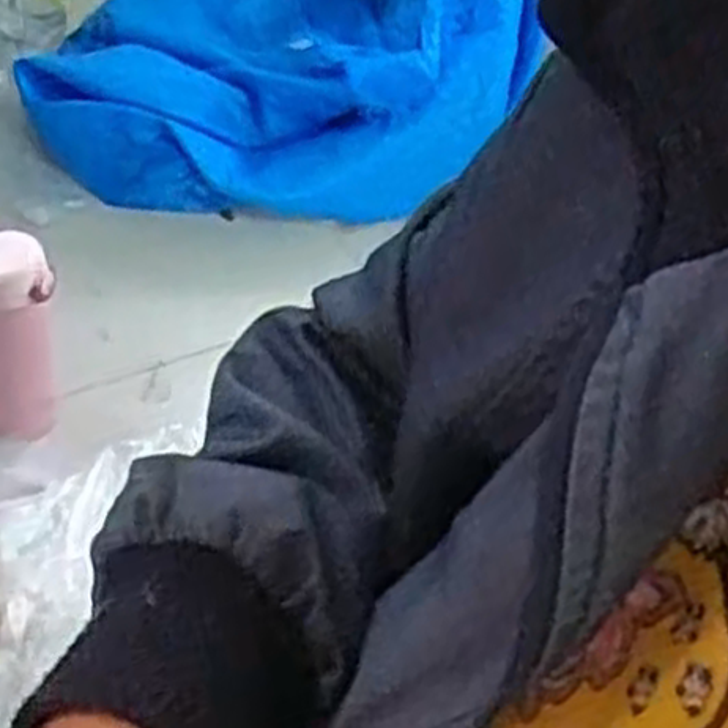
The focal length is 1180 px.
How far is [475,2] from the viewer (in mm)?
1290

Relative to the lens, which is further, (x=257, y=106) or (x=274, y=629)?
(x=257, y=106)

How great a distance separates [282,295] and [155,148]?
206mm

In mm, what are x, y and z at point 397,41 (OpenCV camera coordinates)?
(37, -351, 1263)

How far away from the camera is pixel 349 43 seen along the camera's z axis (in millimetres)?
1270

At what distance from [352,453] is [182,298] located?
0.867 meters

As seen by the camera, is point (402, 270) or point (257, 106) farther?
point (257, 106)

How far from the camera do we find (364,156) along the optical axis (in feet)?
4.035

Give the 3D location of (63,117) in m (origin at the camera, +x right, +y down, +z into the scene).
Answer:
(-0.310, -0.255, 1.172)

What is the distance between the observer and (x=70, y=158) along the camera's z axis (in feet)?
3.864

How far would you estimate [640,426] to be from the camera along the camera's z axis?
0.663 ft

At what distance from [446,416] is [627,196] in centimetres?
7.5

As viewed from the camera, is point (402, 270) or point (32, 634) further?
point (32, 634)

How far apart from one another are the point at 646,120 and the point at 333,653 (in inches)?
7.05

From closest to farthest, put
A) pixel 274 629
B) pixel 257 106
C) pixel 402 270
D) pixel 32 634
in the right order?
pixel 274 629 → pixel 402 270 → pixel 32 634 → pixel 257 106

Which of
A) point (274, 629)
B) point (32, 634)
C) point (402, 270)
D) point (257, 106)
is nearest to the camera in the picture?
point (274, 629)

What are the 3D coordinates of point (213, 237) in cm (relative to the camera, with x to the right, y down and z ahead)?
(-16.1, -13.6, 123.8)

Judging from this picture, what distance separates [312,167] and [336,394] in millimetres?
888

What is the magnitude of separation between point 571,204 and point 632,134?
2.7 centimetres

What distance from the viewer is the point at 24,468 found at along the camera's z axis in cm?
102.3

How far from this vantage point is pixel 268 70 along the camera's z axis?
1.252 m

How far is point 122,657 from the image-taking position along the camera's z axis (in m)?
0.327

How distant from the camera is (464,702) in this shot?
0.260 meters
